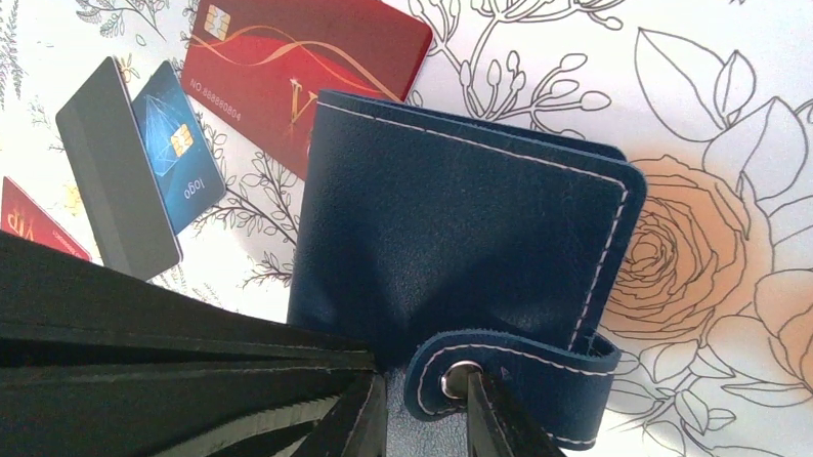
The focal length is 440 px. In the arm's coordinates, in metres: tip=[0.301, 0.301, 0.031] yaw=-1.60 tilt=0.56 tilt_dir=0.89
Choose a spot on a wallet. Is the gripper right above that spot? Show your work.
Wallet: at (471, 215)
Going straight down, the gripper lands at: (432, 397)
Error right in the image ≈ 0.008 m
Error up in the image ≈ 0.039 m
Image right, in the arm's axes = (cos(yaw), sin(yaw)) = (cos(-1.60), sin(-1.60)) = (-0.029, -1.000)
Image up, in the arm's axes = (-sin(yaw), cos(yaw)) = (1.000, -0.029)
Move = error right × image right + error up × image up = 0.008 × (-0.029, -1.000) + 0.039 × (1.000, -0.029) = (0.039, -0.009) m
Target = tip + move = (0.301, 0.301) + (0.039, -0.009) = (0.340, 0.292) m
Distance to move = √(0.039² + (-0.009)²) = 0.040 m
Lined up (within 0.02 m)? 0.040 ≥ 0.02, so no
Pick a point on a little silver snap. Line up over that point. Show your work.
Little silver snap: at (453, 380)
Going straight down, the gripper lands at: (432, 397)
Error right in the image ≈ 0.005 m
Error up in the image ≈ 0.005 m
Image right, in the arm's axes = (cos(yaw), sin(yaw)) = (cos(-1.60), sin(-1.60)) = (-0.029, -1.000)
Image up, in the arm's axes = (-sin(yaw), cos(yaw)) = (1.000, -0.029)
Move = error right × image right + error up × image up = 0.005 × (-0.029, -1.000) + 0.005 × (1.000, -0.029) = (0.005, -0.005) m
Target = tip + move = (0.301, 0.301) + (0.005, -0.005) = (0.306, 0.296) m
Distance to move = √(0.005² + (-0.005)²) = 0.007 m
Lined up already (within 0.02 m)? 0.007 < 0.02, so yes
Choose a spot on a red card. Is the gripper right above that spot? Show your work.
Red card: at (285, 44)
Going straight down, the gripper lands at: (432, 397)
Error right in the image ≈ -0.058 m
Error up in the image ≈ 0.087 m
Image right, in the arm's axes = (cos(yaw), sin(yaw)) = (cos(-1.60), sin(-1.60)) = (-0.029, -1.000)
Image up, in the arm's axes = (-sin(yaw), cos(yaw)) = (1.000, -0.029)
Move = error right × image right + error up × image up = -0.058 × (-0.029, -1.000) + 0.087 × (1.000, -0.029) = (0.089, 0.055) m
Target = tip + move = (0.301, 0.301) + (0.089, 0.055) = (0.390, 0.356) m
Distance to move = √(0.089² + 0.055²) = 0.105 m
Lined up (within 0.02 m)? 0.105 ≥ 0.02, so no
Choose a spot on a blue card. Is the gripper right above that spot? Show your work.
Blue card: at (184, 169)
Going straight down, the gripper lands at: (432, 397)
Error right in the image ≈ -0.111 m
Error up in the image ≈ 0.053 m
Image right, in the arm's axes = (cos(yaw), sin(yaw)) = (cos(-1.60), sin(-1.60)) = (-0.029, -1.000)
Image up, in the arm's axes = (-sin(yaw), cos(yaw)) = (1.000, -0.029)
Move = error right × image right + error up × image up = -0.111 × (-0.029, -1.000) + 0.053 × (1.000, -0.029) = (0.056, 0.109) m
Target = tip + move = (0.301, 0.301) + (0.056, 0.109) = (0.357, 0.410) m
Distance to move = √(0.056² + 0.109²) = 0.123 m
Lined up (within 0.02 m)? 0.123 ≥ 0.02, so no
